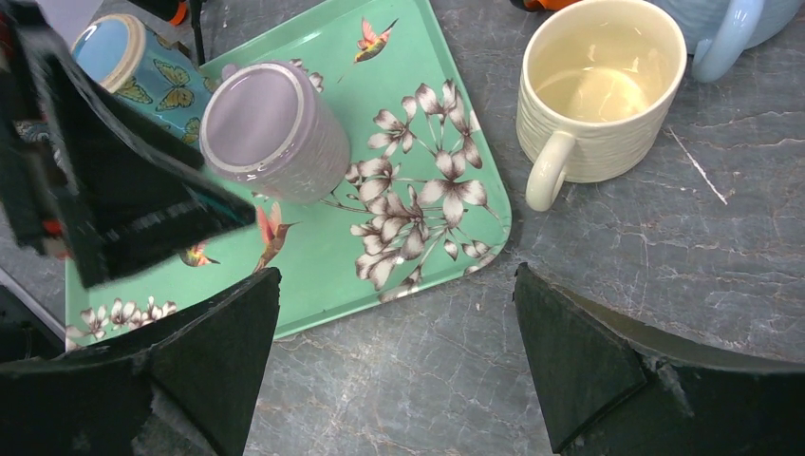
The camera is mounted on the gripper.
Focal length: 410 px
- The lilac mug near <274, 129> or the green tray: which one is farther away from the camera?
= green tray
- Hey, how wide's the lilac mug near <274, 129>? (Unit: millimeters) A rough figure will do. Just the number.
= 122
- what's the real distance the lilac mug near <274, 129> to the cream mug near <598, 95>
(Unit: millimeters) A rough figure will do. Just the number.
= 251
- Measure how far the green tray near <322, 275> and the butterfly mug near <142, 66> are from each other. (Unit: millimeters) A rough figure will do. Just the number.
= 225
